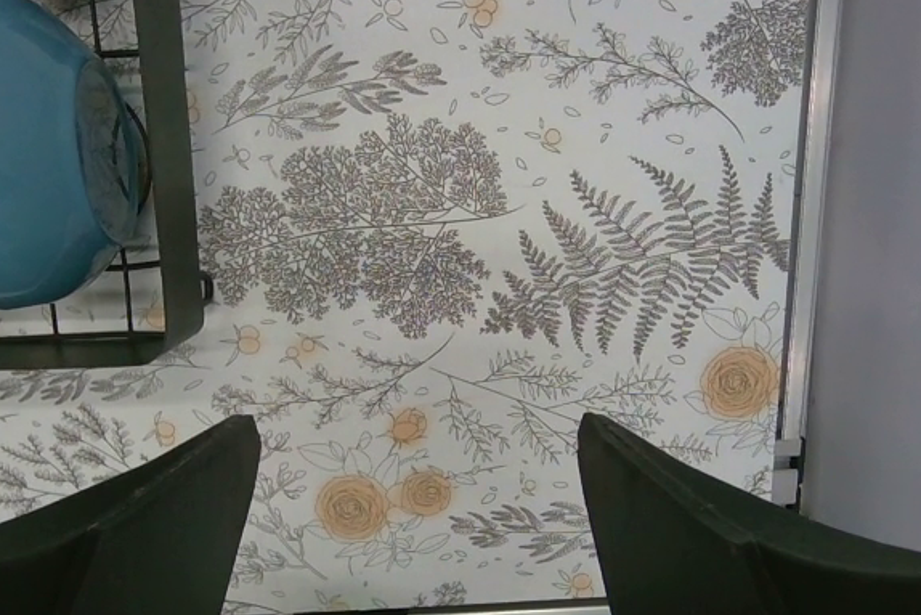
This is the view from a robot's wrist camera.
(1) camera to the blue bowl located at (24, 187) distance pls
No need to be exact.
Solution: about 203 millimeters
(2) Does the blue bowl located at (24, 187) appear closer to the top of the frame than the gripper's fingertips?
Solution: yes
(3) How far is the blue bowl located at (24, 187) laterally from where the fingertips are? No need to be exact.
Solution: 129 millimeters left
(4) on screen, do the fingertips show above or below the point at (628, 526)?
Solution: above
